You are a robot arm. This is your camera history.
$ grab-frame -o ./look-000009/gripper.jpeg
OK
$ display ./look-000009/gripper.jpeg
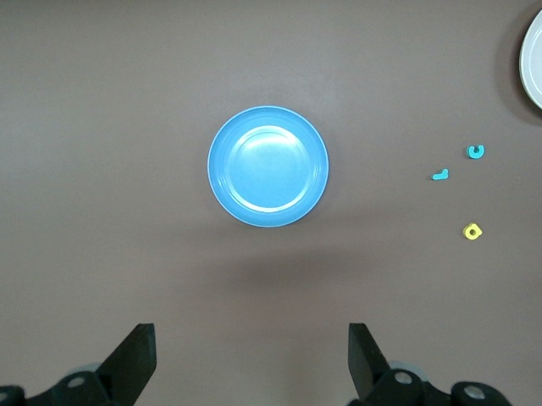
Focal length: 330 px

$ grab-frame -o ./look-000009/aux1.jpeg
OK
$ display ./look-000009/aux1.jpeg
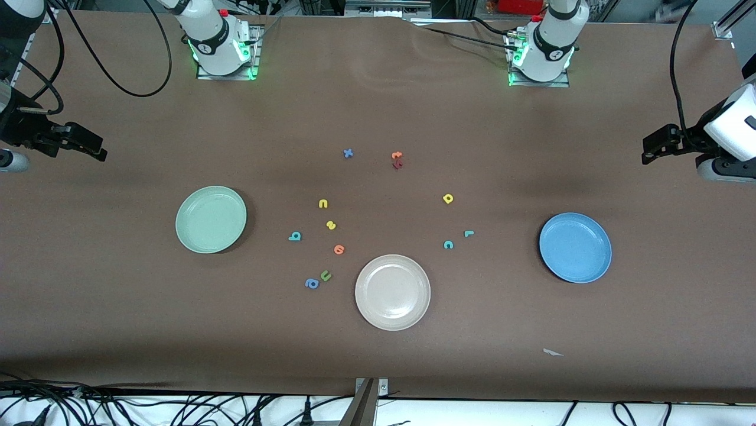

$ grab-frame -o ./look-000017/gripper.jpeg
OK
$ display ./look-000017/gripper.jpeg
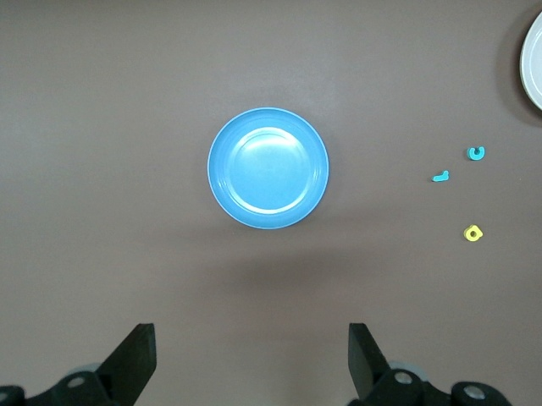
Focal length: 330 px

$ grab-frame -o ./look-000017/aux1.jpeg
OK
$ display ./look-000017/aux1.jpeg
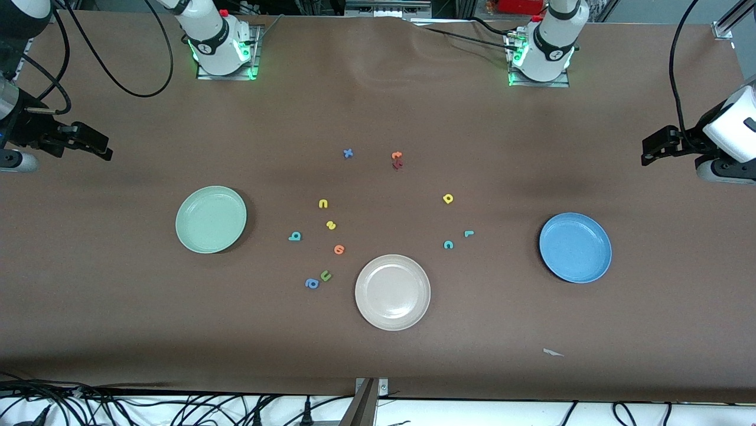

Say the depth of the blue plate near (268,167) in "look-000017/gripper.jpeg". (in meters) 0.550 metres
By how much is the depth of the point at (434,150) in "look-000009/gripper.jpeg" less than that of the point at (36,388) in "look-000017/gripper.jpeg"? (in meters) 0.100 metres
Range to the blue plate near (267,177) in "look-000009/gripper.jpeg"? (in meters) 0.554 metres
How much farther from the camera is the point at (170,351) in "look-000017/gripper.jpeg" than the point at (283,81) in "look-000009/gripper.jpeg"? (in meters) 0.088 metres
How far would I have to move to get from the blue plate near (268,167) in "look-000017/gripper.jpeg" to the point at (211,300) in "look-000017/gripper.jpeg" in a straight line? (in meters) 0.265 metres
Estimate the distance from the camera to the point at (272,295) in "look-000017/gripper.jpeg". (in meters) 0.595 metres
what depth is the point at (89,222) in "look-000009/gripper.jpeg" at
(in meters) 0.587 metres
